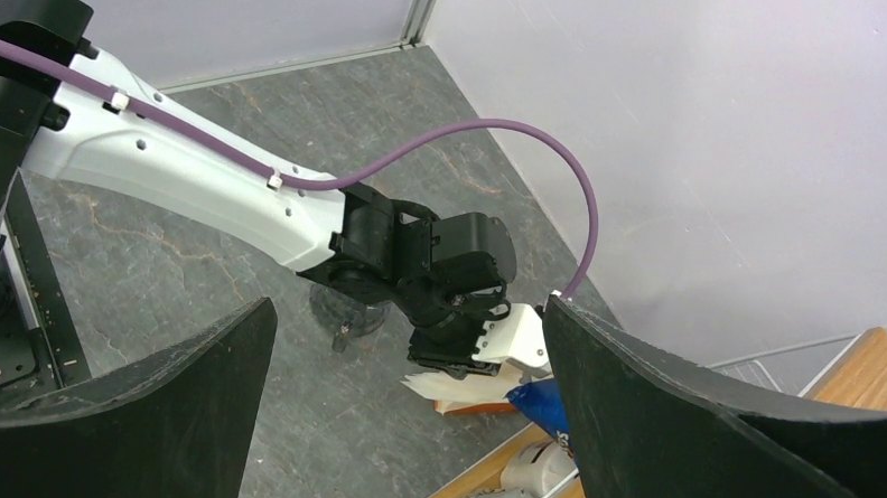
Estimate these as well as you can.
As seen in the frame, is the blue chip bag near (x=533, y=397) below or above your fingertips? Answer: Below.
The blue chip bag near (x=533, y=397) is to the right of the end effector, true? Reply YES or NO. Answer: YES.
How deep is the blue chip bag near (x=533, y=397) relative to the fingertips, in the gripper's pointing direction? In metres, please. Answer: 0.104 metres.
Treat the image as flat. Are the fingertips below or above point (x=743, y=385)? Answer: Above.
